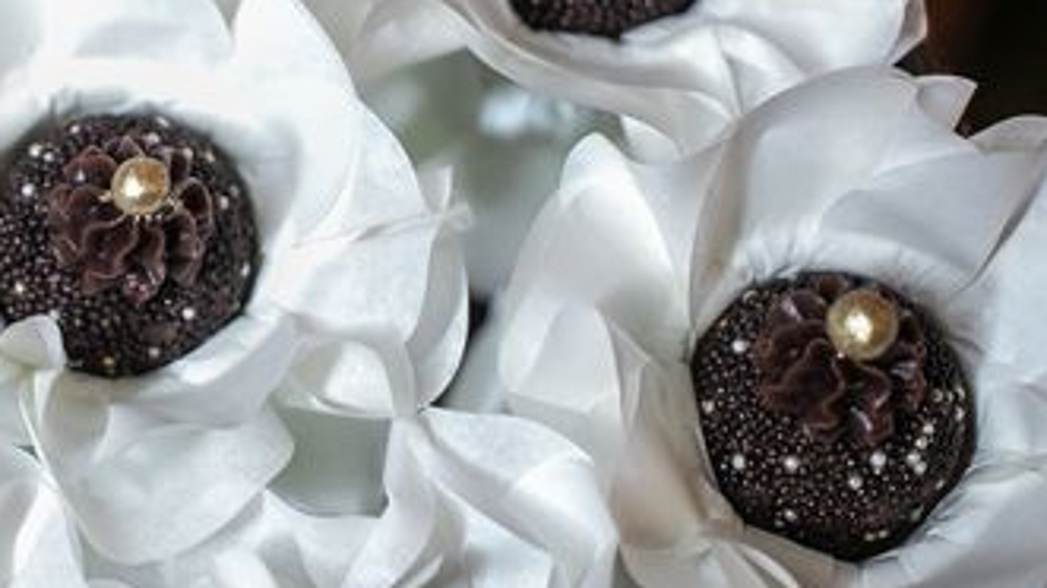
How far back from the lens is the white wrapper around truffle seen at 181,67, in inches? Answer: 15.7
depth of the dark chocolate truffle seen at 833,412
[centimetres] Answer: 38.2
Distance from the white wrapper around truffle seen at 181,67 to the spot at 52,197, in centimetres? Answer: 2.2
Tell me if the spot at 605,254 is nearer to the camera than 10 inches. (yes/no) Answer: no
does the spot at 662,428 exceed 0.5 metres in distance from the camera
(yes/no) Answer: no
